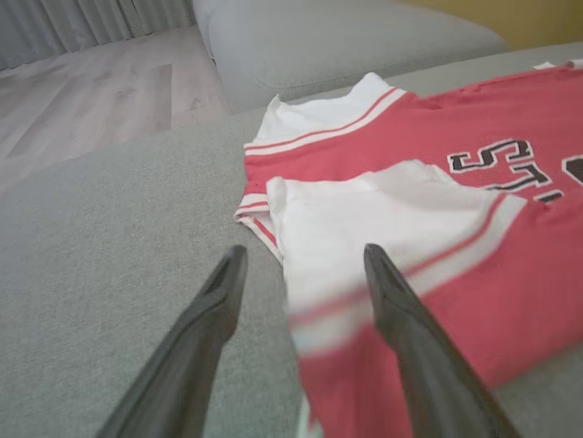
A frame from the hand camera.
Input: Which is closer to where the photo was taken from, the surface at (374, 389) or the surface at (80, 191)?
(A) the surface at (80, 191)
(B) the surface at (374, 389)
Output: B
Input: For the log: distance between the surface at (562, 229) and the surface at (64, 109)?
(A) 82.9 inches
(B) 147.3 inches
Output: A
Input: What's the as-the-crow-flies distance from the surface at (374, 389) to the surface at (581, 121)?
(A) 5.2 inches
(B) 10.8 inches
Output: B
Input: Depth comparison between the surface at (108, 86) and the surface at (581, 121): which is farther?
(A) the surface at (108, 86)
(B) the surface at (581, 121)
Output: A
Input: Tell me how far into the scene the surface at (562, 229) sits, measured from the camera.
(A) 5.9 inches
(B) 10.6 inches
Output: A
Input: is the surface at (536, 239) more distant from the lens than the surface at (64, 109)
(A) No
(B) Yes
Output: A
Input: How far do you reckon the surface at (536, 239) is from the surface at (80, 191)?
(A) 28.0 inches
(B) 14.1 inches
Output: B
